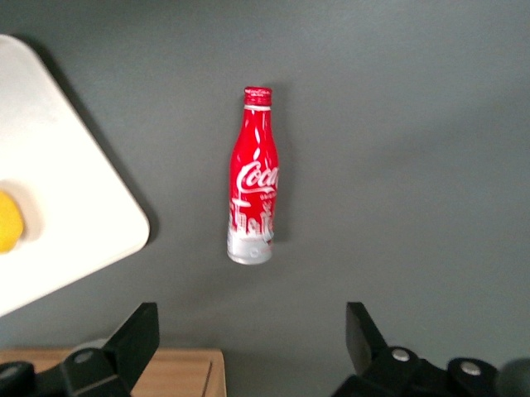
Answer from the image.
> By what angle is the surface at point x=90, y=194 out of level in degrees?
1 deg
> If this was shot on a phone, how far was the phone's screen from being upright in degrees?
71 deg
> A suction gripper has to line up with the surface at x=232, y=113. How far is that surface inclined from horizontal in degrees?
0 deg
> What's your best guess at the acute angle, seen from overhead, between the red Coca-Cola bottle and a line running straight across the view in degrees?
86 deg
